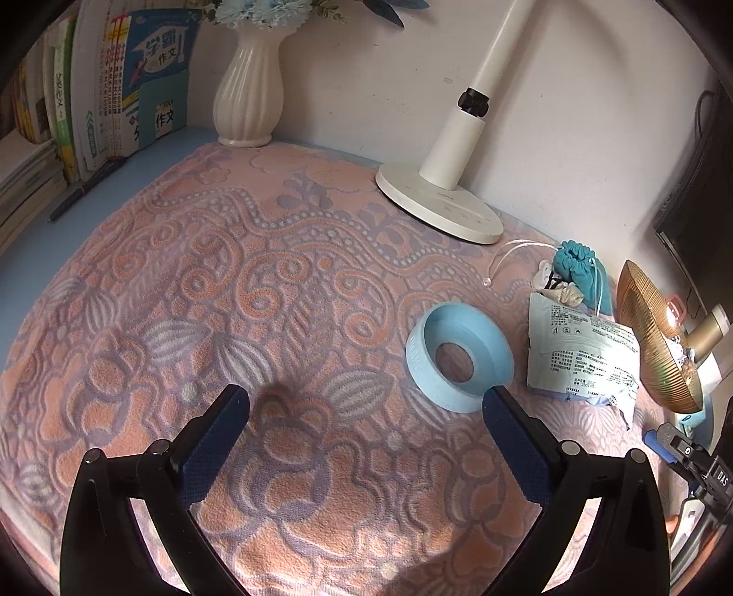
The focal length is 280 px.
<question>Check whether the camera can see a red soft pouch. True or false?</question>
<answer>false</answer>
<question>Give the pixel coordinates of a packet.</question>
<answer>x=581, y=353</answer>
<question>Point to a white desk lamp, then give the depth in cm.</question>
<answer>x=440, y=202, 26.9 cm</answer>
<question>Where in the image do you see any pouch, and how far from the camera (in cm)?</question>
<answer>x=579, y=271, 18.9 cm</answer>
